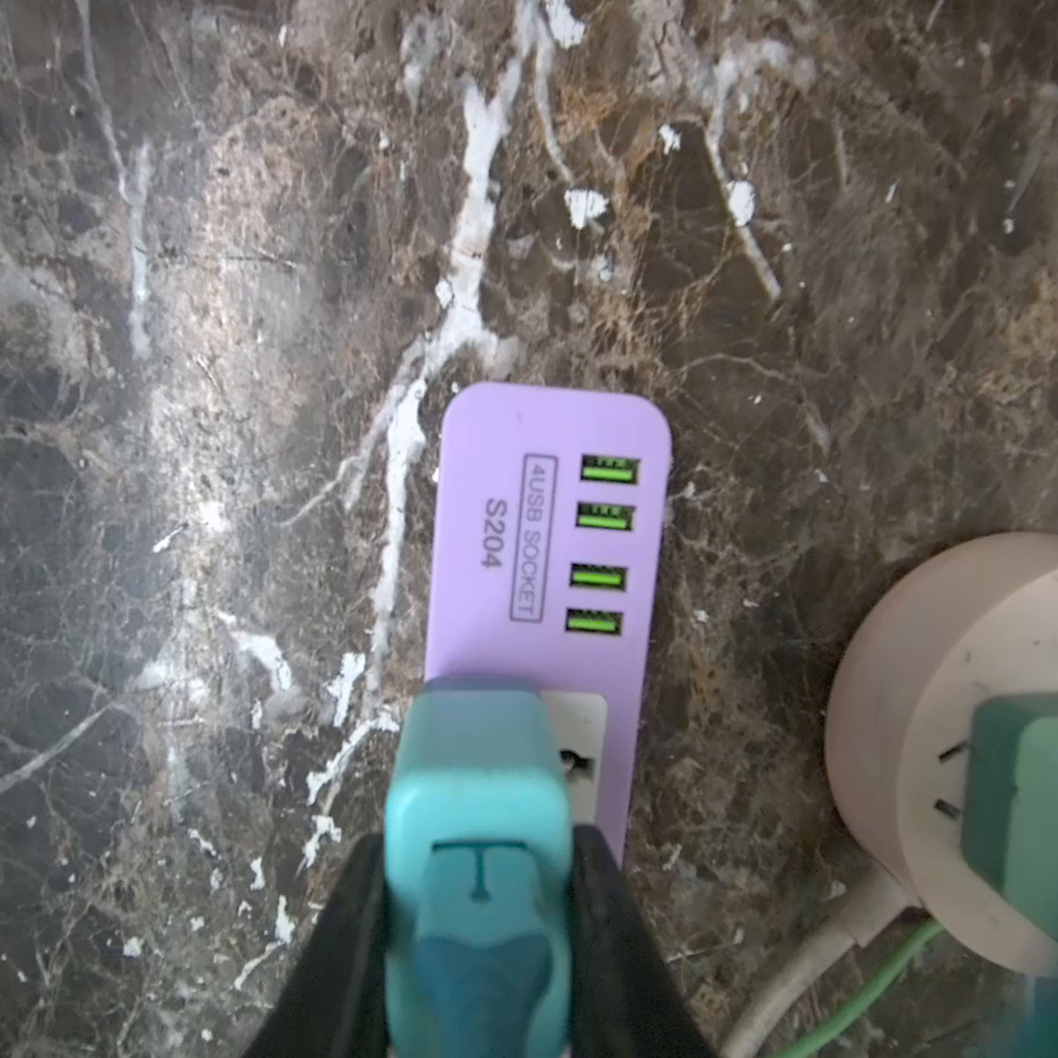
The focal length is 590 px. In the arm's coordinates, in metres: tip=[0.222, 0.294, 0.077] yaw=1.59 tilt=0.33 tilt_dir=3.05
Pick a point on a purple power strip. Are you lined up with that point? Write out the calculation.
Purple power strip: pixel (523, 435)
Spot straight below the gripper: (473, 860)
Gap right in the image ≈ 0.012 m
Gap up in the image ≈ 0.063 m
Image right, in the arm's axes = (cos(yaw), sin(yaw)) = (cos(1.59), sin(1.59)) = (-0.019, 1.000)
Image up, in the arm's axes = (-sin(yaw), cos(yaw)) = (-1.000, -0.019)
Move = gap right × image right + gap up × image up = 0.012 × (-0.019, 1.000) + 0.063 × (-1.000, -0.019) = (-0.063, 0.011) m
Target = tip + move = (0.222, 0.294) + (-0.063, 0.011) = (0.159, 0.305) m
Distance to move = √((-0.063)² + 0.011²) = 0.064 m
Lined up (within 0.02 m)? 0.064 ≥ 0.02, so no
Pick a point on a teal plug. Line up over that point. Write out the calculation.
Teal plug: pixel (476, 802)
Spot straight below the gripper: (473, 860)
Gap right in the image ≈ 0.000 m
Gap up in the image ≈ 0.016 m
Image right, in the arm's axes = (cos(yaw), sin(yaw)) = (cos(1.59), sin(1.59)) = (-0.019, 1.000)
Image up, in the arm's axes = (-sin(yaw), cos(yaw)) = (-1.000, -0.019)
Move = gap right × image right + gap up × image up = 0.000 × (-0.019, 1.000) + 0.016 × (-1.000, -0.019) = (-0.016, 0.000) m
Target = tip + move = (0.222, 0.294) + (-0.016, 0.000) = (0.206, 0.294) m
Distance to move = √((-0.016)² + 0.000²) = 0.016 m
Already lined up (within 0.02 m)? 0.016 < 0.02, so yes
